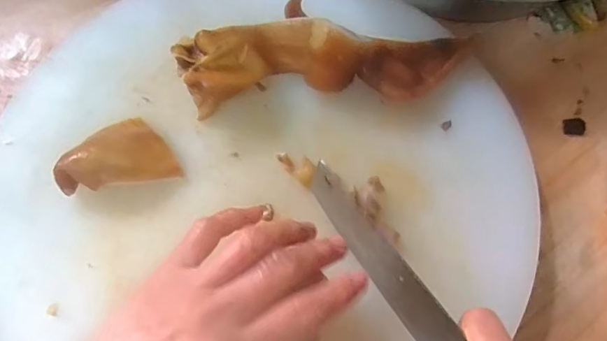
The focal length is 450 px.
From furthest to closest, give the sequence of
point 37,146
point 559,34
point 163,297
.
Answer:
point 559,34 → point 37,146 → point 163,297

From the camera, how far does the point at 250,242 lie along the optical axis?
0.781 feet

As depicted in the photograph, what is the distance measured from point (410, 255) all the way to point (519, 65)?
0.236m

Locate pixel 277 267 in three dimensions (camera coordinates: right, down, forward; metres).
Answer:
(-0.014, 0.052, 0.239)

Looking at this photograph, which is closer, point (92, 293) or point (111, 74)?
point (92, 293)

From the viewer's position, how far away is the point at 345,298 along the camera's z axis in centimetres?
24.4

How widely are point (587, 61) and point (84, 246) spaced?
47.6cm

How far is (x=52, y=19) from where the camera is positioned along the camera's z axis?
1.416ft

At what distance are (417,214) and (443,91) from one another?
11.0 centimetres

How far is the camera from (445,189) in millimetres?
349

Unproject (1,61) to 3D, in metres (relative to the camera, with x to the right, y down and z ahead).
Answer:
(-0.279, -0.101, 0.415)

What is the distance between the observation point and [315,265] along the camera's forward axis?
252 millimetres

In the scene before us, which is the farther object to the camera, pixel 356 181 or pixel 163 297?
pixel 356 181

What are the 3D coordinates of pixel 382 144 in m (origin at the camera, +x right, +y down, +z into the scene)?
(0.063, -0.021, 0.363)

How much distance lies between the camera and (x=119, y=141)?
0.328 meters

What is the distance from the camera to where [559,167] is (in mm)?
394

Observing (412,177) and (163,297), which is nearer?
(163,297)

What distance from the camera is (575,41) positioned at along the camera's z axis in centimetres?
44.9

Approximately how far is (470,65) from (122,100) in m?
0.292

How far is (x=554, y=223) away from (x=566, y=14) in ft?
0.746

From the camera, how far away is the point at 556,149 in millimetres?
402

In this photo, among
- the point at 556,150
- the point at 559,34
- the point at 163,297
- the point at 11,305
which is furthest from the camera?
the point at 559,34

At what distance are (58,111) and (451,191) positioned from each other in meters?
0.314
